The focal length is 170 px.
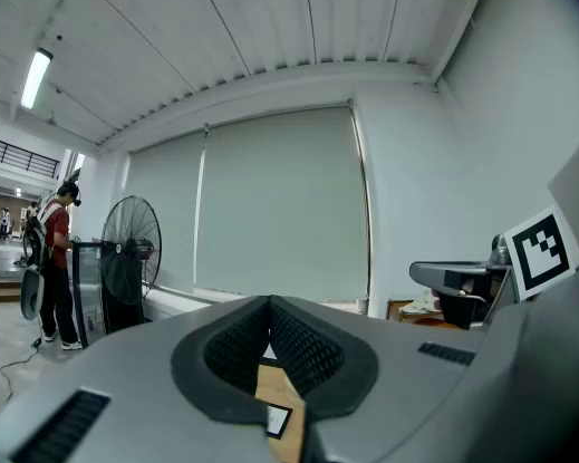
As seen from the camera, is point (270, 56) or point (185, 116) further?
point (185, 116)

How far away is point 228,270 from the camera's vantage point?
72.59 inches

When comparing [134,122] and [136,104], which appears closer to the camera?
[136,104]

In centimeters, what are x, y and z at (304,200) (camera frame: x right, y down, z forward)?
(15.5, -32.5, 175.1)

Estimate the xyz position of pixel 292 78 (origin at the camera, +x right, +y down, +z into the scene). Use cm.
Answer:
(8.5, -173.9, 149.7)

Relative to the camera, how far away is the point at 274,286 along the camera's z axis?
5.769 ft

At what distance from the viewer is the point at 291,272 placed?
1.740m

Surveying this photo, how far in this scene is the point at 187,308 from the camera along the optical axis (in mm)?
1711

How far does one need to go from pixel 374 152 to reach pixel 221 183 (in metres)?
1.729

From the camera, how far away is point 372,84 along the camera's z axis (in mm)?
1464

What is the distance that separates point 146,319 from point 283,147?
2.989 m

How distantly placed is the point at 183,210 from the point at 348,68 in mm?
2743

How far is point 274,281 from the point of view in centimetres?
176.0

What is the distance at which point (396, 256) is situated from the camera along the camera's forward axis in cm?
139.1

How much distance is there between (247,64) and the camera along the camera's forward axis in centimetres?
139.7

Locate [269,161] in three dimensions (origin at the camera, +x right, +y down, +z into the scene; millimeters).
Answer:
(-222, -808, 1825)

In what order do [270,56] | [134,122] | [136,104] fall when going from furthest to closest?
[134,122] → [136,104] → [270,56]

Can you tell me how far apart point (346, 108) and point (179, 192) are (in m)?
2.472

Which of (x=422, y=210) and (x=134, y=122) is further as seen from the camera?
(x=134, y=122)

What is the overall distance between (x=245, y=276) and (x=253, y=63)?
250.8 cm

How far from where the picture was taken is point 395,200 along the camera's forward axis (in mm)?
1409

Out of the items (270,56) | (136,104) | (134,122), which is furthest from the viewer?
(134,122)

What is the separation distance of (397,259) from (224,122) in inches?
102.31
